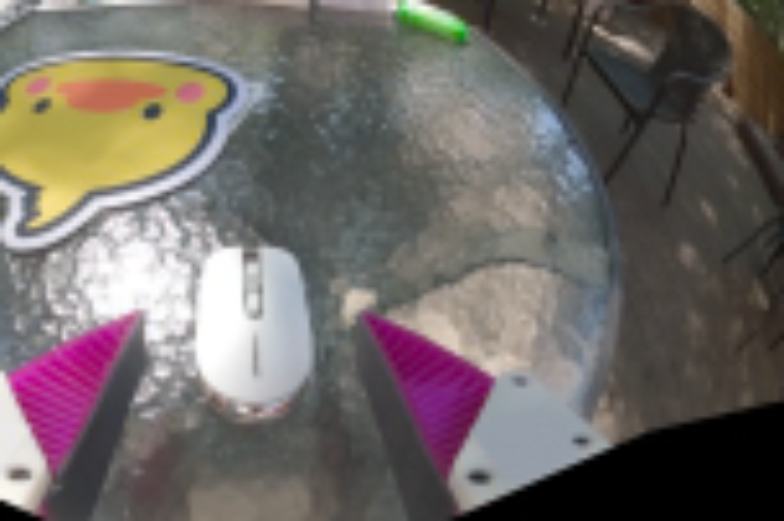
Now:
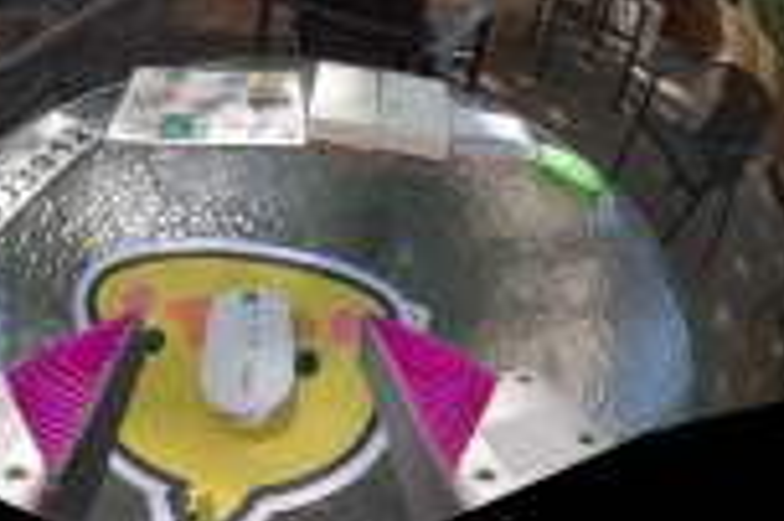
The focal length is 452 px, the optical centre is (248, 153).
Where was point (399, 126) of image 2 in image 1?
out of view
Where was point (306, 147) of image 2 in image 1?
[189, 2]
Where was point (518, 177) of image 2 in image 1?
[376, 21]
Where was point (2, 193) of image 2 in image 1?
out of view
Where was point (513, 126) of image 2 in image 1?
out of view
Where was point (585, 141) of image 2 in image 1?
[531, 84]
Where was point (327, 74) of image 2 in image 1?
out of view
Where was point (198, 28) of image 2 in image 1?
out of view
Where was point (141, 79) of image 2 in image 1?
out of view
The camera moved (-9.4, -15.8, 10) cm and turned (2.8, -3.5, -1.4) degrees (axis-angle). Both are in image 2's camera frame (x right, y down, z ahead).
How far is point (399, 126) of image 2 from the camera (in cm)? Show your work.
In image 1: out of view, so can't triangulate
Depth: about 44.2 cm
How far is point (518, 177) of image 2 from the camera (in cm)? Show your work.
In image 1: (376, 21)
Lens distortion: too large to triangulate
Depth: about 41.8 cm
